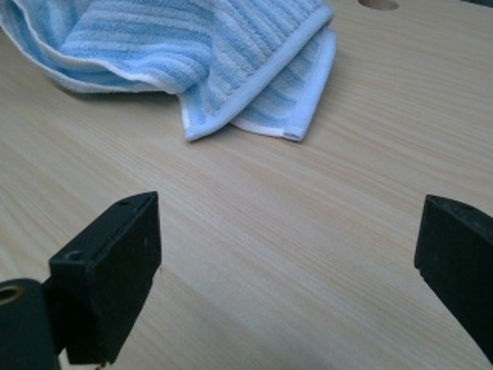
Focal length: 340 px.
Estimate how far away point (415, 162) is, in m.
0.21
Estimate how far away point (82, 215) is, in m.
0.18
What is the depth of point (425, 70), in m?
0.30
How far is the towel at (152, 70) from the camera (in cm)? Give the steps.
Real size ~ 19.6 cm
Endpoints: (45, 70), (330, 70)
Apparent size = 330 - 45 = 285 px
Depth = focal length * real size / apparent size = 340 * 19.6 / 285 = 23.4 cm
